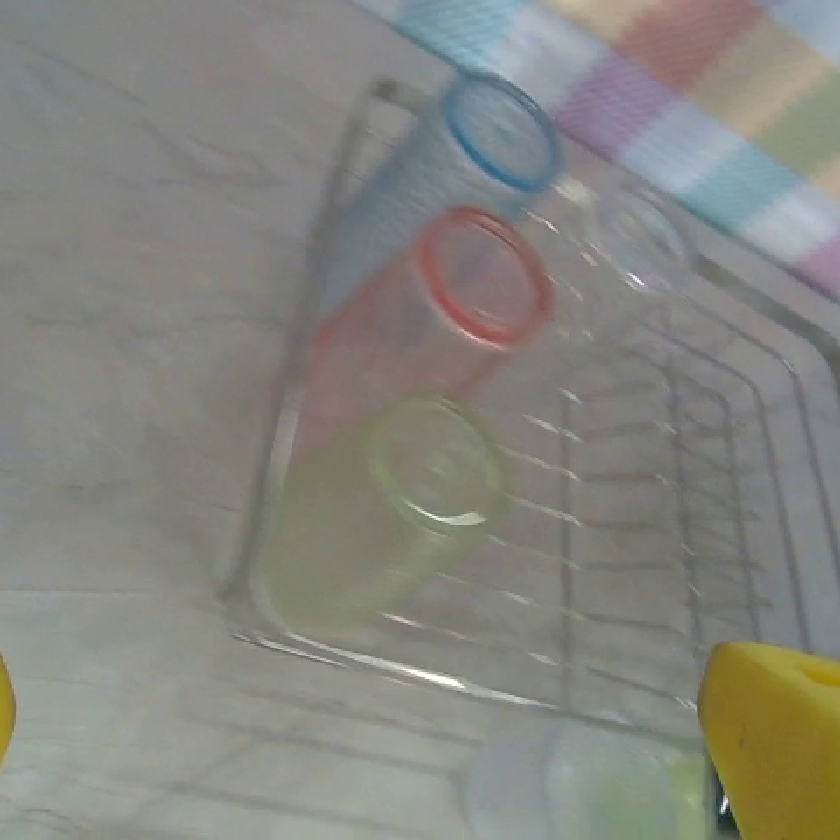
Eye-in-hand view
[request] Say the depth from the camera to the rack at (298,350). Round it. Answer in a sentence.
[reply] The camera's distance to the rack at (298,350) comes out to 41 cm.
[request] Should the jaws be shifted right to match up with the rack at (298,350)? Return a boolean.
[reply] false
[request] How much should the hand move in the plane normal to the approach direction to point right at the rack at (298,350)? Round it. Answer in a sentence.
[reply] To line the gripper up with the rack at (298,350) in its own frame, it should move 3 cm left and 7 cm down.
